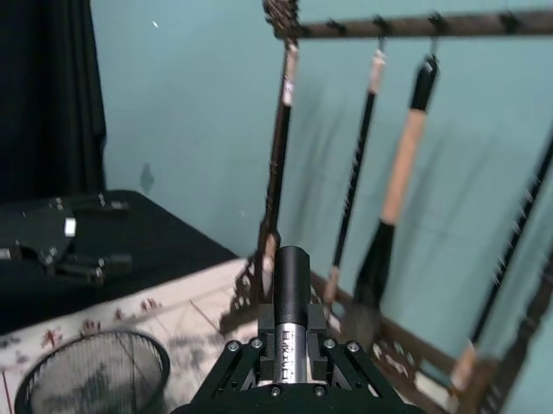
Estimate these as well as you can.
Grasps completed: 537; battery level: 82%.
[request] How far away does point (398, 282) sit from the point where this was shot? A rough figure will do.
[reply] about 41 centimeters
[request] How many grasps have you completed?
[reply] I have completed 537 grasps.
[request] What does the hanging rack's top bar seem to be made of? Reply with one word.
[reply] Wood
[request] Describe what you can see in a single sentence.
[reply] My gripper is in front of a dark rack with several long-handled brushes hanging from it, with a round black mesh object at the lower left, a black-covered surface behind it and a pale blue-green wall.
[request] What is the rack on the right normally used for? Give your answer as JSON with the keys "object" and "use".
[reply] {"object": "rack", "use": "hanging up brushes"}
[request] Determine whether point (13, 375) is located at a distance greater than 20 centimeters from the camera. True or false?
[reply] true
